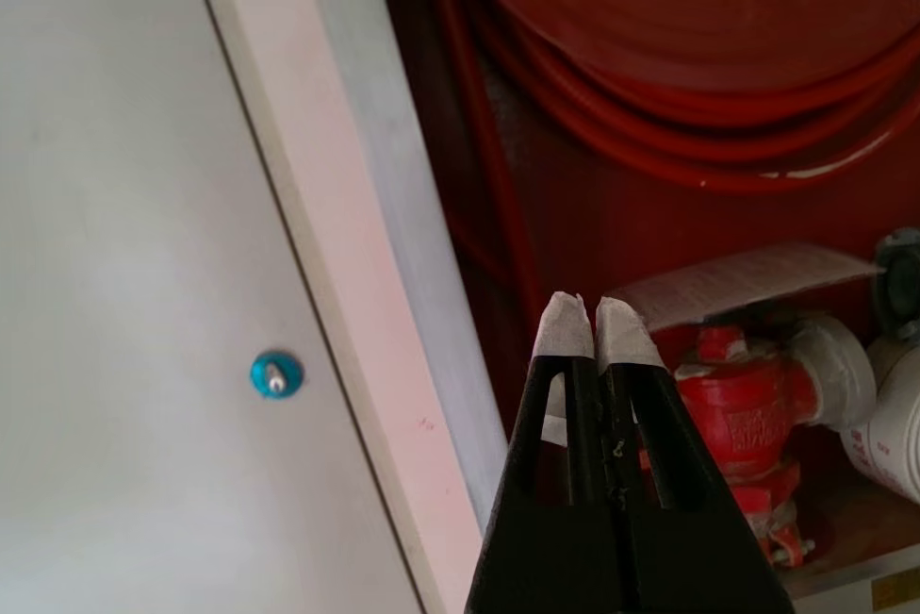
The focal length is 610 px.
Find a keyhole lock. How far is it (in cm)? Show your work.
Pixel: (278, 373)
Edge pixels: (250, 374), (303, 374)
Apparent size = 303 - 250 = 53 px
Actual size ~ 5.0 cm
Depth = focal length * actual size / apparent size = 610 * 5.0 / 53 = 57.5 cm
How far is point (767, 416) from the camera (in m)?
0.500
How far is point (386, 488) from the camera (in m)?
0.635
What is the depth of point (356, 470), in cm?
64.4
